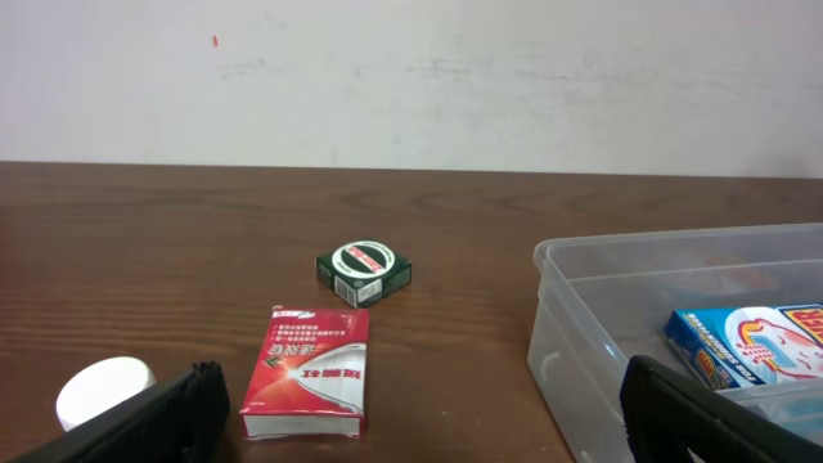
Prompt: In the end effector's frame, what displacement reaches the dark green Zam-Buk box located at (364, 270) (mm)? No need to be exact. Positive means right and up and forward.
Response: -44, -117, 240

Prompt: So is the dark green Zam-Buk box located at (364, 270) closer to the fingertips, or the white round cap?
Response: white round cap

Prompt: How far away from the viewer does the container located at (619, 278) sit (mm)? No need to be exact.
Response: 309

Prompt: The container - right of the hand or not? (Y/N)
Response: Y

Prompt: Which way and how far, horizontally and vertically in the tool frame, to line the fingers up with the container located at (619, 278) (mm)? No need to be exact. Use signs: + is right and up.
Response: 152, -95

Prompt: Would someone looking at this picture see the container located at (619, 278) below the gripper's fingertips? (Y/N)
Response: N

